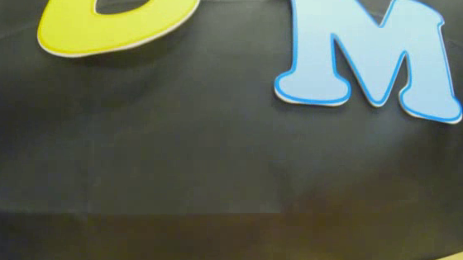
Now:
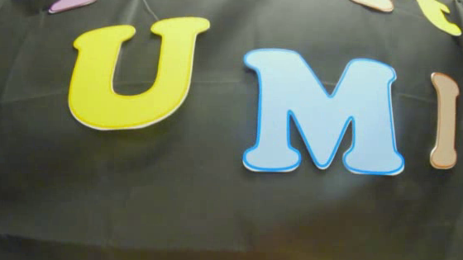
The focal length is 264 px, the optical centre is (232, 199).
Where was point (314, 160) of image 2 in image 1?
[367, 94]
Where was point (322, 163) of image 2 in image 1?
[377, 99]
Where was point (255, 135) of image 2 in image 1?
[291, 59]
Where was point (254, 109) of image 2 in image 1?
[287, 30]
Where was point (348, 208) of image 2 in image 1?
[403, 161]
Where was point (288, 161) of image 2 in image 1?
[334, 92]
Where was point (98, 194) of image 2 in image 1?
[72, 142]
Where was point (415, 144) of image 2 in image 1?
out of view
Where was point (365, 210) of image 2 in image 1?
[420, 165]
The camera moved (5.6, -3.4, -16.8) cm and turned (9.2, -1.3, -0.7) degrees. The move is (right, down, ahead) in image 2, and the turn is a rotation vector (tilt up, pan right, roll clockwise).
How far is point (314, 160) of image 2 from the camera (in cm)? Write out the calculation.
Same point in image 1: (367, 94)
Lens distortion: too large to triangulate
Depth by eye: about 57.8 cm
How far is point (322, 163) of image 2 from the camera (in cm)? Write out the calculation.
Same point in image 1: (377, 99)
Lens distortion: too large to triangulate
Depth by eye: about 57.5 cm
